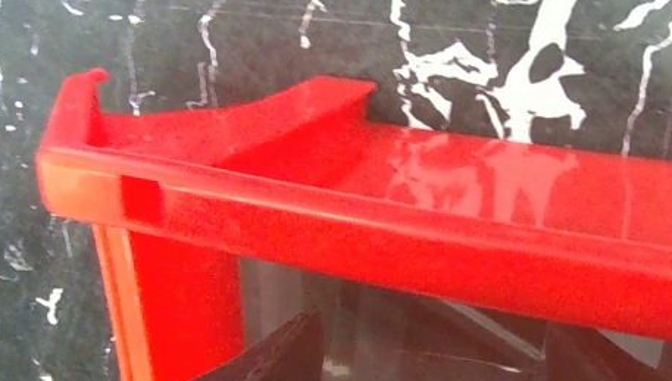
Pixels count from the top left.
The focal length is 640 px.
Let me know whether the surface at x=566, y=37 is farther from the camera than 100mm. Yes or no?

yes

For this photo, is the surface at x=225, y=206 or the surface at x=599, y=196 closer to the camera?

the surface at x=225, y=206

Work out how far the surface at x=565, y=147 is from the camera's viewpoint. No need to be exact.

roughly 143mm

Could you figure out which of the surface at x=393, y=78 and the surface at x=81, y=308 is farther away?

the surface at x=81, y=308

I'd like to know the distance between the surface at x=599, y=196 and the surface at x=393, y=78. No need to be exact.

roughly 62mm

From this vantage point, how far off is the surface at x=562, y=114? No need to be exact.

roughly 141mm

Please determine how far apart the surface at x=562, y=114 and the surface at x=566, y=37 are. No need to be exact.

roughly 17mm

